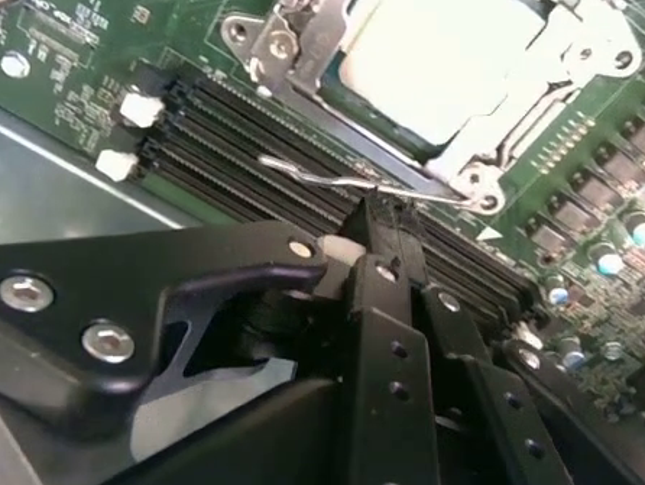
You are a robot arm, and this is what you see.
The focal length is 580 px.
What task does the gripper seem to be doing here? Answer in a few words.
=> Working on a computer motherboard
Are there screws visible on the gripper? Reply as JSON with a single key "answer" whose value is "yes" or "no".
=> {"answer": "yes"}
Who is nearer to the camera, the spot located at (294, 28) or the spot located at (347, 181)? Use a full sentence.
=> From the camera's viewpoint, the closer of the spot located at (294, 28) and the spot located at (347, 181) is the spot located at (294, 28).
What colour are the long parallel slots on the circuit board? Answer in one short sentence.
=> The slots are black.
